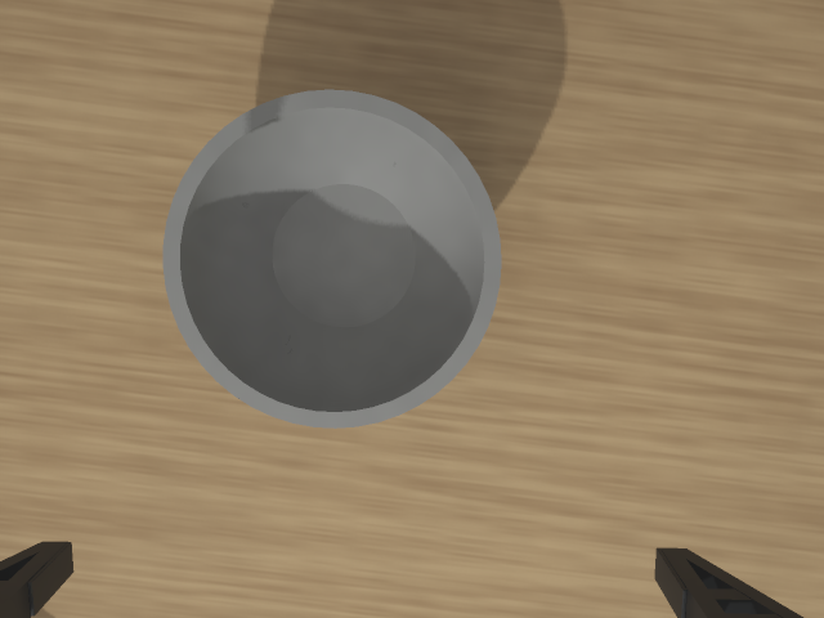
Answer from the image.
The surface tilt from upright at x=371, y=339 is 42°.
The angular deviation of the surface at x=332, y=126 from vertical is 23°.
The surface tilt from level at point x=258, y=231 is 48°.
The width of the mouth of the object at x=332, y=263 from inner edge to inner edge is 7 centimetres.
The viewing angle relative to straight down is 7°.
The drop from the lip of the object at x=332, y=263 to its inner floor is 3 centimetres.
